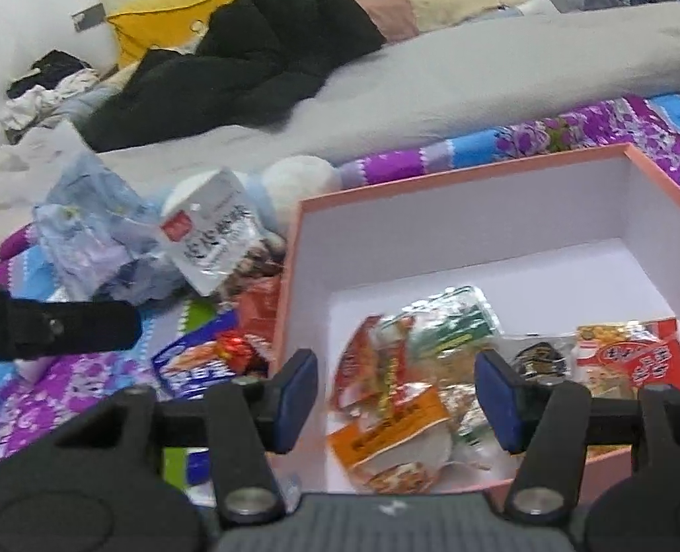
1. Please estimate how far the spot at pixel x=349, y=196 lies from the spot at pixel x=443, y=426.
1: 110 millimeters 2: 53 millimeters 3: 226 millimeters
3
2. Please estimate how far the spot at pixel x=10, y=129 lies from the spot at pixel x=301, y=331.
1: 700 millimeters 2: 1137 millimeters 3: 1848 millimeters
3
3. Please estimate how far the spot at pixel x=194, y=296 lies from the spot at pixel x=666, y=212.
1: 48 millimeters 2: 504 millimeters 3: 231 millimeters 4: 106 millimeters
2
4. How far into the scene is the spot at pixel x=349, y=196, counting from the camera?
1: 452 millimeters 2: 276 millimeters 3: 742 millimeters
1
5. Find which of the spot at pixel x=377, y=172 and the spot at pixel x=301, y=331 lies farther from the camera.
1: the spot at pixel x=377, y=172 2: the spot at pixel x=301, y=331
1
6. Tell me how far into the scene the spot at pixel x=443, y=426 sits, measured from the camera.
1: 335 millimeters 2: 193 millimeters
1
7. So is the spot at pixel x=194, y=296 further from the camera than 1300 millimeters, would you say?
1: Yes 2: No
2
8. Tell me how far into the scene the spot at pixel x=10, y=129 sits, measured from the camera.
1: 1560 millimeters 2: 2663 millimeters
1
